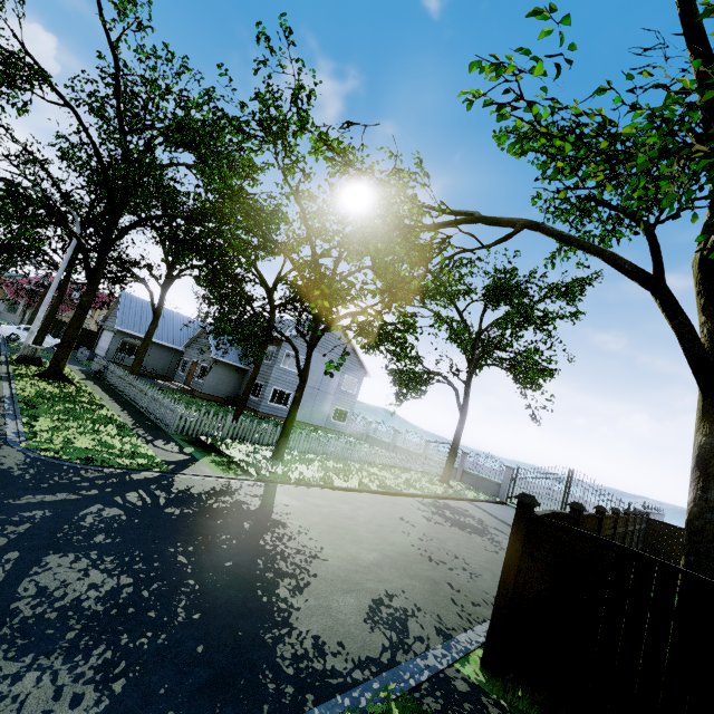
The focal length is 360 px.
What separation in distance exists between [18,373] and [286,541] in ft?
52.0

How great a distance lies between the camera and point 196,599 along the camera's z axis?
4414mm

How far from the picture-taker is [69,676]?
2953mm

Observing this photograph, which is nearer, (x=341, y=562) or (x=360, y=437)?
(x=341, y=562)

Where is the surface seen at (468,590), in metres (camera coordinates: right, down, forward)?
(2.29, 4.83, 7.38)

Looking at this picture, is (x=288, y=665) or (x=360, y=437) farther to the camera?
(x=360, y=437)

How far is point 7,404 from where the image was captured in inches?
405

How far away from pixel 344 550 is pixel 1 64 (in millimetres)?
16650

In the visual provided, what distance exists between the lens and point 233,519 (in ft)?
23.7

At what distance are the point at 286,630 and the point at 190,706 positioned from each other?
149 cm

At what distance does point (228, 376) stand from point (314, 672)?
27.1 meters

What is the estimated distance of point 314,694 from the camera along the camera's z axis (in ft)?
11.7

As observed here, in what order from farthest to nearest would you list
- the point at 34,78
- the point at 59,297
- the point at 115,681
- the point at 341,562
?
the point at 59,297 > the point at 34,78 > the point at 341,562 > the point at 115,681

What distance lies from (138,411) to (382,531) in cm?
1153

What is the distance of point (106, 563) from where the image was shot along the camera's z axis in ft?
14.9

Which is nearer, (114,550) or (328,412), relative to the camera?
(114,550)

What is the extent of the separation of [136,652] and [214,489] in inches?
214

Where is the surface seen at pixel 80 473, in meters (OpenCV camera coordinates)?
(-5.47, 2.31, 7.07)

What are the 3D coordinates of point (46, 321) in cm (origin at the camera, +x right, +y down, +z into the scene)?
(-2267, -256, 2605)

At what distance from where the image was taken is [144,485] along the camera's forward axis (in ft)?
24.5

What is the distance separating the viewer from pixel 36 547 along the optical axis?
444 cm

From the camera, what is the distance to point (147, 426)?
12.8m

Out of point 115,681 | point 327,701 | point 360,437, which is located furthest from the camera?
point 360,437
